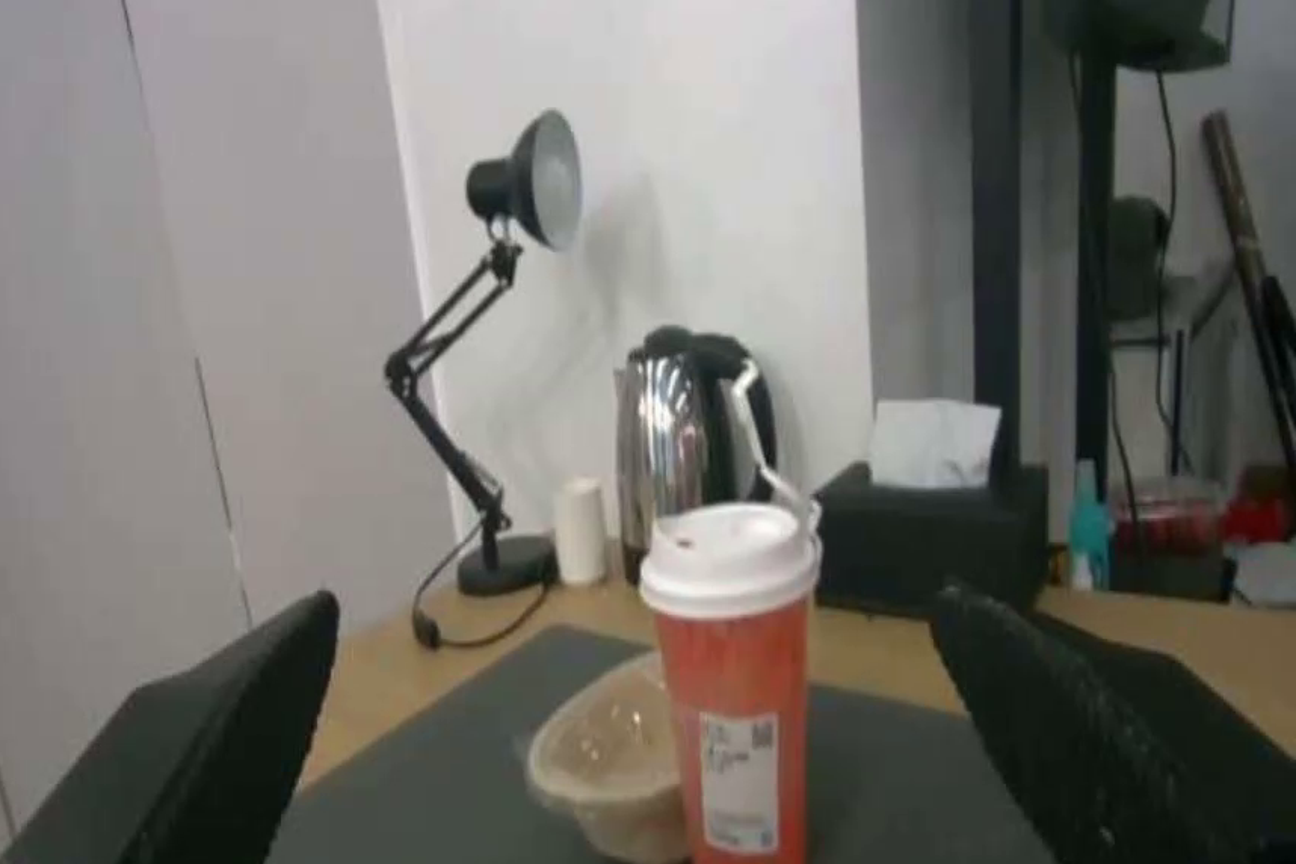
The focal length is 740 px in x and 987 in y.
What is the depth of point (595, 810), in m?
0.442
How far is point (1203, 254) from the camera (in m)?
2.209
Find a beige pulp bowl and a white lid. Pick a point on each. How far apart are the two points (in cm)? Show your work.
Beige pulp bowl: at (603, 754), depth ≈ 54.4 cm
White lid: at (719, 562), depth ≈ 34.1 cm
Gap in the image plane ≈ 12.3 cm
Depth gap = 54.4 - 34.1 = 20.3 cm
Total distance = √(gap in the image plane² + depth gap²) = √(12.3² + 20.3²) = 23.7 cm
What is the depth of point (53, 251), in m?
1.139
